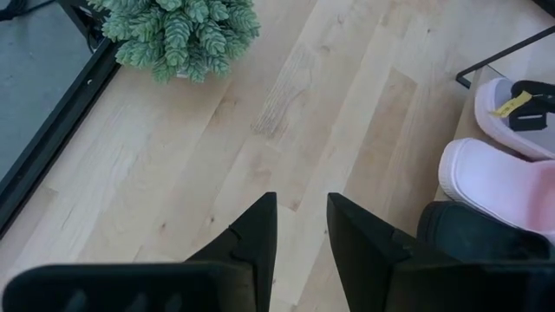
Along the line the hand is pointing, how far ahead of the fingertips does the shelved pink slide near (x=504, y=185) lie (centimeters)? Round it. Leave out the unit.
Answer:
21
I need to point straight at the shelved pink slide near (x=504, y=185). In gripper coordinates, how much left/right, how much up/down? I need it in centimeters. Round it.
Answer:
right by 26 and down by 9
